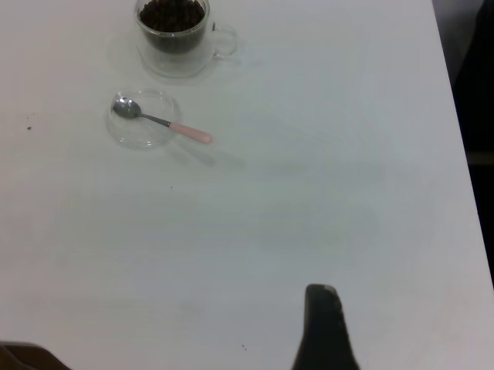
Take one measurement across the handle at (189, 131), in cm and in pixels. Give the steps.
Actual span ≈ 5.2 cm
Edges: (169, 124), (211, 140)
Span in the image = √((211 - 169)² + (140 - 124)²) = 45 px
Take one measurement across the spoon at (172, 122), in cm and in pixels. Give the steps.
Actual span ≈ 12.2 cm
Edges: (113, 103), (211, 136)
Span in the image = √((211 - 113)² + (136 - 103)²) = 103 px
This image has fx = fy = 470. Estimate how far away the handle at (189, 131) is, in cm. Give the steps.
Depth = focal length × actual span / span in the image = 470 × 5.2 / 45 = 54.3 cm
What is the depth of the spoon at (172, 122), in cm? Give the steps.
Depth = focal length × actual span / span in the image = 470 × 12.2 / 103 = 55.7 cm
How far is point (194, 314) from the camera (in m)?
0.445
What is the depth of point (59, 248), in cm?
47.0
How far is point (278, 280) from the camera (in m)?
0.463
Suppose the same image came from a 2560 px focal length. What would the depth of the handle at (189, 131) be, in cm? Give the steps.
Depth = focal length × actual span / span in the image = 2560 × 5.2 / 45 = 295.8 cm
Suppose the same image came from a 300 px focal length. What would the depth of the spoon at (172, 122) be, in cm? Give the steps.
Depth = focal length × actual span / span in the image = 300 × 12.2 / 103 = 35.5 cm
